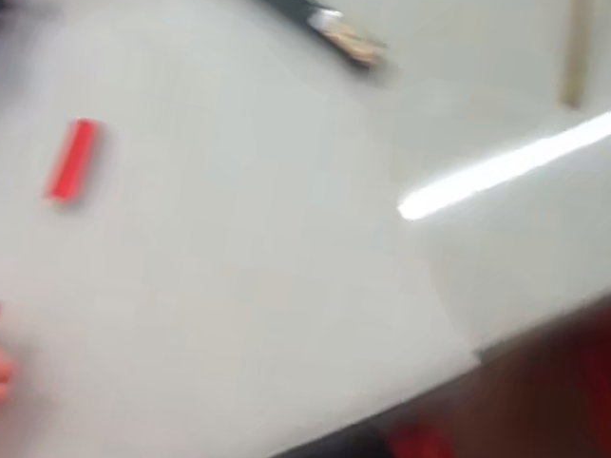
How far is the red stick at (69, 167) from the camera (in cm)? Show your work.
Edges: (89, 119), (58, 204)
Physical size ≈ 4.0 cm
Size in pixels = √((89 - 58)² + (204 - 119)²) = 90 px
Focal length ≈ 690 px
Distance = focal length · physical size / size in pixels = 690 · 4.0 / 90 = 30.7 cm
